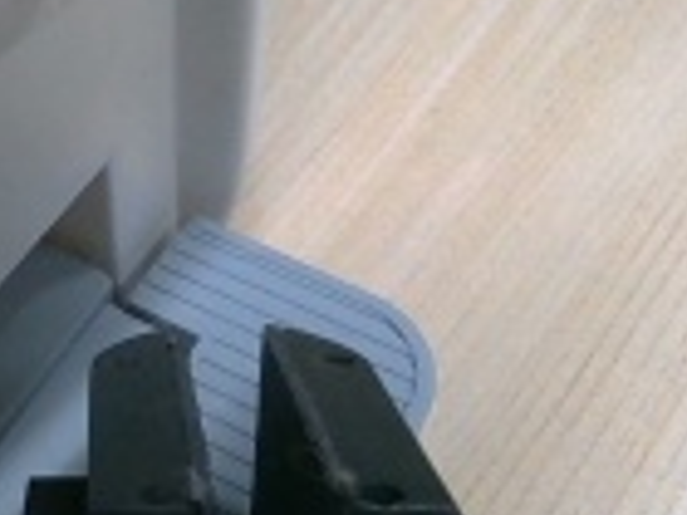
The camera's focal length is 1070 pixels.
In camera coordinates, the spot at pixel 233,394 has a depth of 11.1 cm.
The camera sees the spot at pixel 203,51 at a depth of 10.5 cm.
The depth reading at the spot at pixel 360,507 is 7.1 cm.
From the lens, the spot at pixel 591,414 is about 13.7 cm away.
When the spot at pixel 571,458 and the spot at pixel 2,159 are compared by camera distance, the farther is the spot at pixel 571,458.
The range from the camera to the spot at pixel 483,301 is 14.8 cm.
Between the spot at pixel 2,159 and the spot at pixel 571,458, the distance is 8.2 cm.
